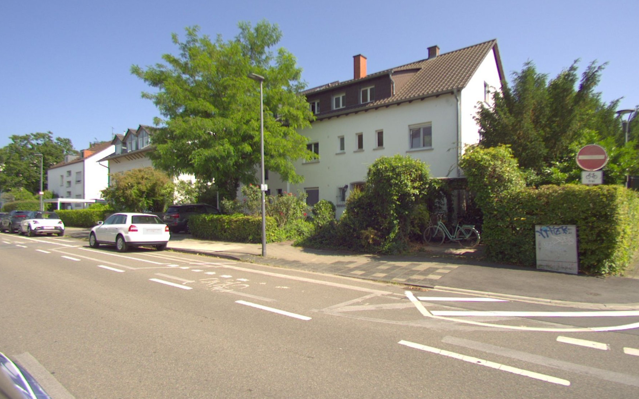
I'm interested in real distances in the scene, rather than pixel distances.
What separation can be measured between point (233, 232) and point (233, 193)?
286 cm

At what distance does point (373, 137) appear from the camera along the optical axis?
18.8 meters

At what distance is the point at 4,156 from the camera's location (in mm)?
59978

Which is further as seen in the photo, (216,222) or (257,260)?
(216,222)

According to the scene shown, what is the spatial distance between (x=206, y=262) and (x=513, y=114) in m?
10.8

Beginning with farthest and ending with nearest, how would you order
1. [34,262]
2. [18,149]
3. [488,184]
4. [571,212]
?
[18,149]
[34,262]
[488,184]
[571,212]

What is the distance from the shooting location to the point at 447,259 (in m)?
10.4

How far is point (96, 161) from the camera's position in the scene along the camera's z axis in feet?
148

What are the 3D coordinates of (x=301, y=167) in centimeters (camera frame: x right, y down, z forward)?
(-112, -188, 2179)

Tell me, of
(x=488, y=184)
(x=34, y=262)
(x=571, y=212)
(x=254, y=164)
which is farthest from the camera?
(x=254, y=164)

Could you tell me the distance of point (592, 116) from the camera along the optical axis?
1189 cm

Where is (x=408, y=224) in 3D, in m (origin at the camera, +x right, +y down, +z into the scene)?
(2.87, 0.81, 11.79)

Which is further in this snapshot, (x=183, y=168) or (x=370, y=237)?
(x=183, y=168)

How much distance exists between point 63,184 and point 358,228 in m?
54.1

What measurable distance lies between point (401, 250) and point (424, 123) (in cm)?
789

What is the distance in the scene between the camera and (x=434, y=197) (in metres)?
11.5

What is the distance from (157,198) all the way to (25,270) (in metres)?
18.0

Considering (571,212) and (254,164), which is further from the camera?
(254,164)

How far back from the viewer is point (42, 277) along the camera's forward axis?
8027 mm

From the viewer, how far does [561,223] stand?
27.6ft

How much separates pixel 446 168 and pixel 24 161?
72.6m

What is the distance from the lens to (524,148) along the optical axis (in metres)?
11.9

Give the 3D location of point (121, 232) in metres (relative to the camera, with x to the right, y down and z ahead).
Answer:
(-7.11, 1.17, 12.75)
